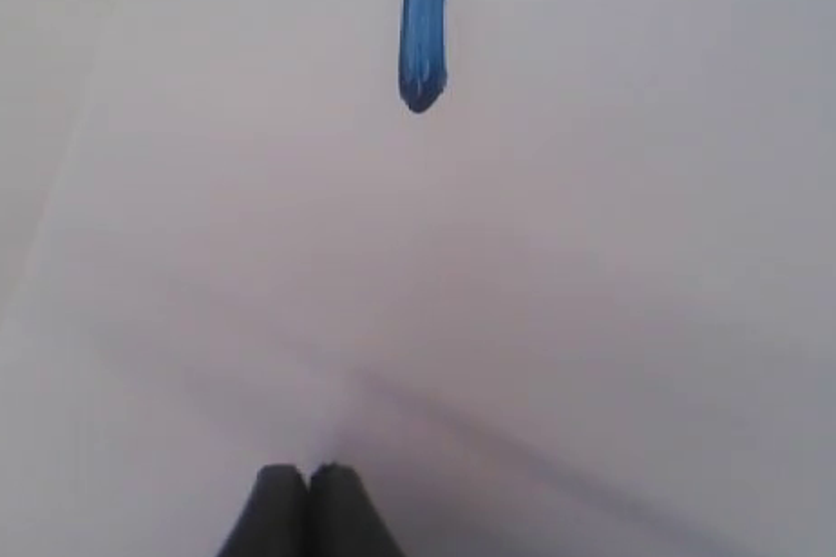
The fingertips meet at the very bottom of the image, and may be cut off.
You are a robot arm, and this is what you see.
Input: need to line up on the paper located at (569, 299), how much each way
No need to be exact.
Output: 2 inches right, 1 inch up.
